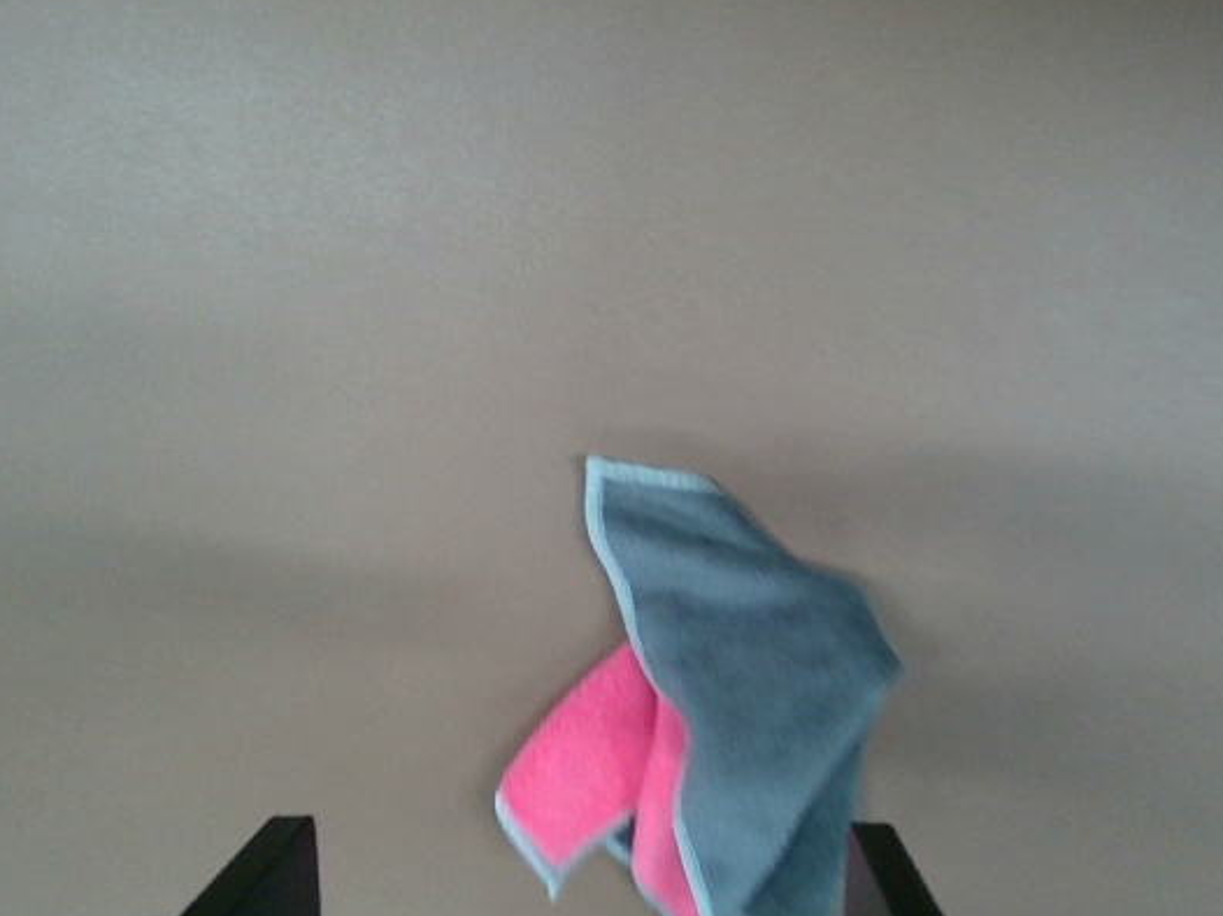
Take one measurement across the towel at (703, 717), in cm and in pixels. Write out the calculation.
Actual span ≈ 15.7 cm
Opposite edges: (652, 904), (756, 525)
Apparent span = √((756 − 652)² + (904 − 525)²) = 393 px
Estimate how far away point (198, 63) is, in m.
0.298
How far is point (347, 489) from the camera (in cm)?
32.9
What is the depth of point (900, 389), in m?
0.321
